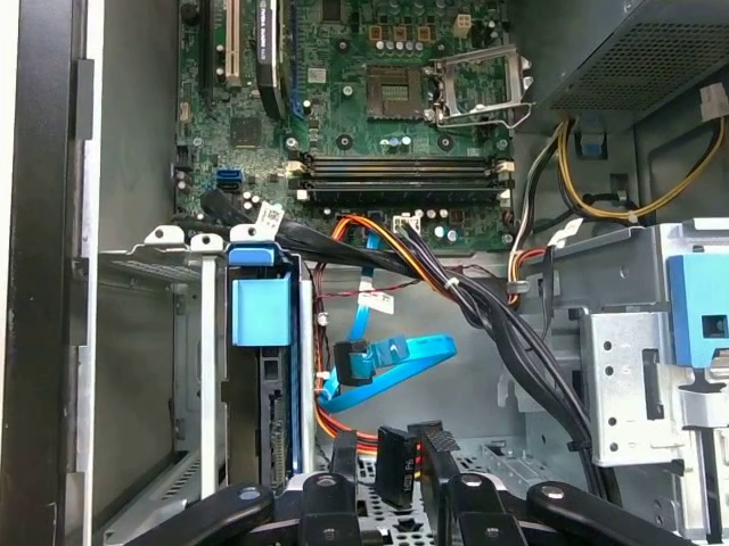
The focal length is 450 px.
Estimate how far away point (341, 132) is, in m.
0.331
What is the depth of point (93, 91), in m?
0.169
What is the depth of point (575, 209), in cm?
31.0
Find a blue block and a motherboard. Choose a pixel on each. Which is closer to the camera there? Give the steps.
Blue block: at (697, 275), depth ≈ 17.7 cm
Motherboard: at (317, 110), depth ≈ 33.1 cm
Comparison: 17.7 < 33.1
Answer: blue block
